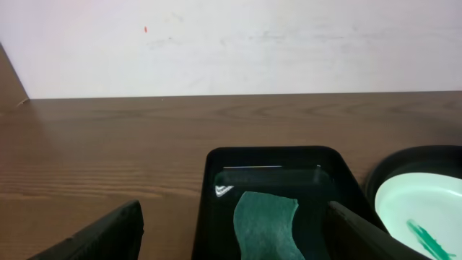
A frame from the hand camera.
In the direction the gripper is pointing, how far off is the rough green sponge?
[A] 0.465 metres
[B] 0.122 metres
[C] 0.239 metres
-> [B]
If we only count the gripper's forward direction, how far is the white plate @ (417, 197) from the fingertips?
[A] 0.076 metres
[B] 0.160 metres
-> [B]
Is the white plate located on the left relative to the gripper in this image?
[A] No
[B] Yes
-> [A]
Does reaching the rough green sponge mean moving the hand left or right?
[A] right
[B] left
-> [A]
